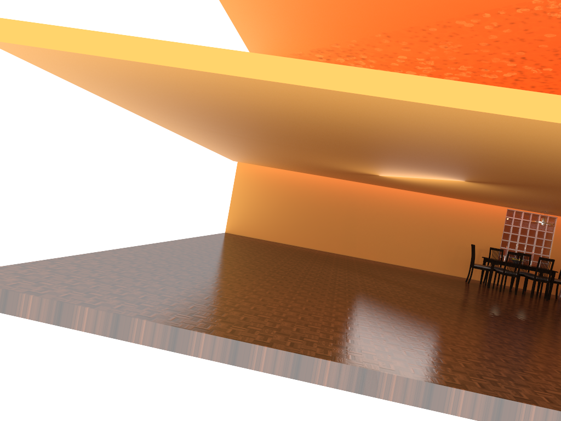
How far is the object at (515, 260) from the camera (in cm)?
990.5
